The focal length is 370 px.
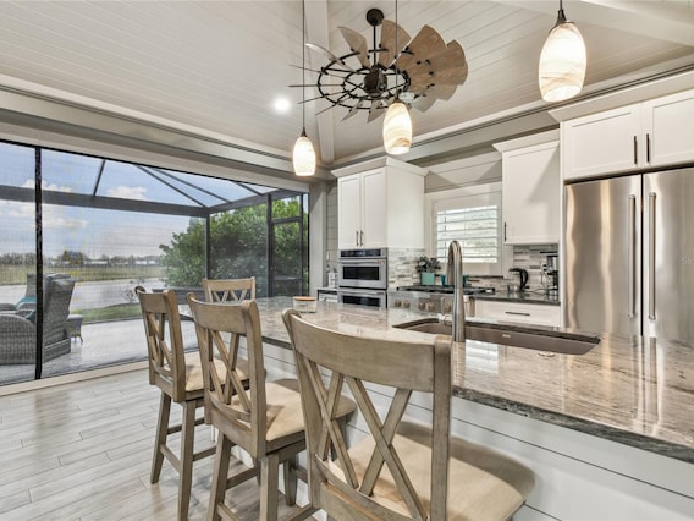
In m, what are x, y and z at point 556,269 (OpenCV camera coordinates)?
(1.97, 0.09, 3.52)

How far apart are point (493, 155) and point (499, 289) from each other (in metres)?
1.46

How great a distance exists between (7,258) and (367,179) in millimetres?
3776

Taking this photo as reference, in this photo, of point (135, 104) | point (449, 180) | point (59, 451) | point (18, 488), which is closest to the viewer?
point (18, 488)

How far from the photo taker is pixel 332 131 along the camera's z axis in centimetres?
450

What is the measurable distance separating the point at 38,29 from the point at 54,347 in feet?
9.49

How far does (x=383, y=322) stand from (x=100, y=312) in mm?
3593

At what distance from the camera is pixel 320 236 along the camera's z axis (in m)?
5.66

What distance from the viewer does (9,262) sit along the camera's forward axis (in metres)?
3.43

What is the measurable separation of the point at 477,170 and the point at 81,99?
13.3 feet

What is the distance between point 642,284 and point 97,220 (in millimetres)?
5042

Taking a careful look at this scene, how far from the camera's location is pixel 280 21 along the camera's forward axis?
2.90 m

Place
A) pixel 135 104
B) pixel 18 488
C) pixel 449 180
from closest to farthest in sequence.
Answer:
pixel 18 488, pixel 135 104, pixel 449 180

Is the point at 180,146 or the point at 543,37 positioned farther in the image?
the point at 180,146

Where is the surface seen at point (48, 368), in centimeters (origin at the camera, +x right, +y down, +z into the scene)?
(-305, 110, 363)

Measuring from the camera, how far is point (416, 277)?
15.0 feet

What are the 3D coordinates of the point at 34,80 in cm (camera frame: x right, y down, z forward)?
(-264, -152, 300)

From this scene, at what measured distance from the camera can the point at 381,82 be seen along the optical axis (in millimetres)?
2170

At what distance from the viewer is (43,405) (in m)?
3.16

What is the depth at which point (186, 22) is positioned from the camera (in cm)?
276

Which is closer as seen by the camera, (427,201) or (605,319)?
(605,319)

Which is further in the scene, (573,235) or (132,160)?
(132,160)

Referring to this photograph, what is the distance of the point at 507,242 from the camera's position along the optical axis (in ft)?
11.7
